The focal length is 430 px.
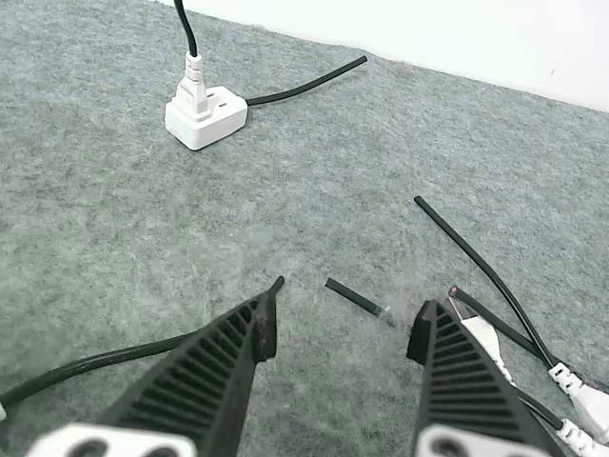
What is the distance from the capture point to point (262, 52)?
13.21 inches

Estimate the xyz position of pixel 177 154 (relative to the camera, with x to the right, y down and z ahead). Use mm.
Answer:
(-80, -44, 254)

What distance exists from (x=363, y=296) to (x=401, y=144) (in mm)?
129

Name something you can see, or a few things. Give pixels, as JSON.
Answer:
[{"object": "loose two-prong plug", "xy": [484, 334]}]

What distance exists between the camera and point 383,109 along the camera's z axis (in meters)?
0.321

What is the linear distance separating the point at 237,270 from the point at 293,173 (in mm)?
77

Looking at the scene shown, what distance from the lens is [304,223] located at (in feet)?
0.787

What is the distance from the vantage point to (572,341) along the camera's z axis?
0.736 feet

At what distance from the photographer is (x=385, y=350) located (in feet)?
0.665

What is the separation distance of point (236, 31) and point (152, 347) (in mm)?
265

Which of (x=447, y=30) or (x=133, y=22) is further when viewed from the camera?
(x=447, y=30)

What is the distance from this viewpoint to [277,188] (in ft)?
0.830

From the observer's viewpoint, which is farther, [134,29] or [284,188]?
[134,29]

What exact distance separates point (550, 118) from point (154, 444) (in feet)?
1.264

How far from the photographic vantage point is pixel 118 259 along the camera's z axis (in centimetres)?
20.7

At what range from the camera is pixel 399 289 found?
8.84 inches

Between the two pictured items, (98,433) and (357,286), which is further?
(357,286)

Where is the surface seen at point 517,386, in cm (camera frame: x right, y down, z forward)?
(9.7, 7.5, 20.4)
